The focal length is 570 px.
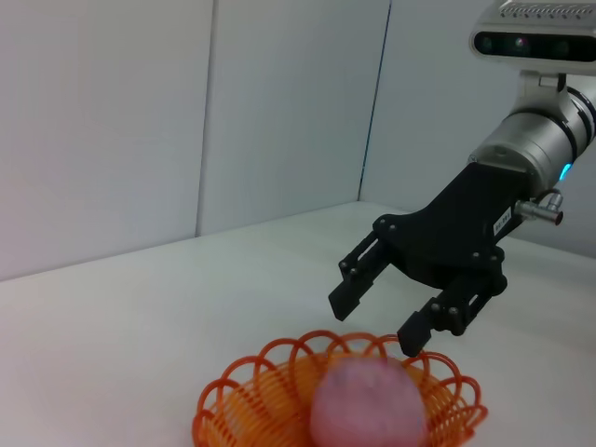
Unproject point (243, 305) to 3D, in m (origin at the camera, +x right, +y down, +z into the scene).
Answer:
(-0.041, 0.067, 0.478)

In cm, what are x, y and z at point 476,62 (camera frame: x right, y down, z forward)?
(25.4, -22.5, 78.6)

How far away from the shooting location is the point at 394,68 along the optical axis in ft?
2.786

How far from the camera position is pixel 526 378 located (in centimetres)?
41.8

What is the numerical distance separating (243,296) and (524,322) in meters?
0.255

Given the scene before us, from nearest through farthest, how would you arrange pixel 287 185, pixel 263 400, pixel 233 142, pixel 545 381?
pixel 263 400 → pixel 545 381 → pixel 233 142 → pixel 287 185

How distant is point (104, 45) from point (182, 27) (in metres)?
0.086

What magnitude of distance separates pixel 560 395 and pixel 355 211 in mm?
480

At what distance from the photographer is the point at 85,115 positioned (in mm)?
485

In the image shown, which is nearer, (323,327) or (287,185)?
(323,327)

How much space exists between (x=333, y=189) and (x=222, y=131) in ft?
0.884

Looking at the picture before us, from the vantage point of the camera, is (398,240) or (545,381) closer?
(398,240)

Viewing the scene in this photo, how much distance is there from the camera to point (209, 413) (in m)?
0.279

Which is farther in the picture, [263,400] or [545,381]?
[545,381]

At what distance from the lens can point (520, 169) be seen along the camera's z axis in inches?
13.91

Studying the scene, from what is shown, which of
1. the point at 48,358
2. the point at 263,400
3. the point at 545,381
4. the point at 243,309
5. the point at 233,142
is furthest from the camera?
the point at 233,142

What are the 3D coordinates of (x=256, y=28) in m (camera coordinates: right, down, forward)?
(-0.038, -0.214, 0.617)

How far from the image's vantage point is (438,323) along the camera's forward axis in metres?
0.309

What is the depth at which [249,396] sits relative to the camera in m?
0.307

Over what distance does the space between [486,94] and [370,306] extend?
427 millimetres

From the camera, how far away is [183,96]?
563 millimetres

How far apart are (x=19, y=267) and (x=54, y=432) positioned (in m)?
0.221

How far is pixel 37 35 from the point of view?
434 mm
